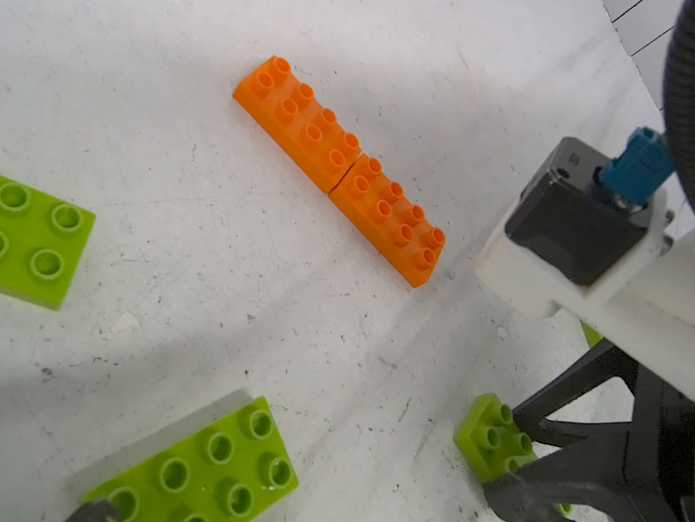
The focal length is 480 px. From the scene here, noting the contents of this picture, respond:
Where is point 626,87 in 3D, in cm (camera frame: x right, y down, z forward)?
(30.9, -18.5, 58.5)

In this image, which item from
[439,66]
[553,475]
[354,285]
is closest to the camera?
[553,475]

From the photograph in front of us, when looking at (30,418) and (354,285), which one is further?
(354,285)

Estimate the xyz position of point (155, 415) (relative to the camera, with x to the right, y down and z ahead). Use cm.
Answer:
(-6.4, 4.8, 15.5)

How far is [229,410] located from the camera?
0.171 metres

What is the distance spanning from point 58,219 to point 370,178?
14.6 cm

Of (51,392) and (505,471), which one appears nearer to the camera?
(51,392)

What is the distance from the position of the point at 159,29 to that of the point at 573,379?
235 millimetres

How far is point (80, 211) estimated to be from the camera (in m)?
0.150

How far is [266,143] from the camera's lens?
0.224 metres

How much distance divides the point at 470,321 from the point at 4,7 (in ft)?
0.826

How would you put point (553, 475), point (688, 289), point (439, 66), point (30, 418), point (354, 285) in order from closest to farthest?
point (30, 418), point (688, 289), point (553, 475), point (354, 285), point (439, 66)

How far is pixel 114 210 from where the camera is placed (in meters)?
0.167

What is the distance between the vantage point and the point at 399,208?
0.251m

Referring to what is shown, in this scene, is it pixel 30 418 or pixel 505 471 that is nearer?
pixel 30 418

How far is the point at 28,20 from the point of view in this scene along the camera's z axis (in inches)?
6.67

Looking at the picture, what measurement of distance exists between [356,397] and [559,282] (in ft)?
0.303

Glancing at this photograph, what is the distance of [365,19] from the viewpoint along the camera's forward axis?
314mm

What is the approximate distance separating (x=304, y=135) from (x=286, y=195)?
2.8cm

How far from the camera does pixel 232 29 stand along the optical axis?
237 mm

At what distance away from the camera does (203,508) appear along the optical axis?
5.76 inches

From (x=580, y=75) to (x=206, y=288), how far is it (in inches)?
18.69

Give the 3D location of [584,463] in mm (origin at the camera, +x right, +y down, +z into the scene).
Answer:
(80, 65, 182)
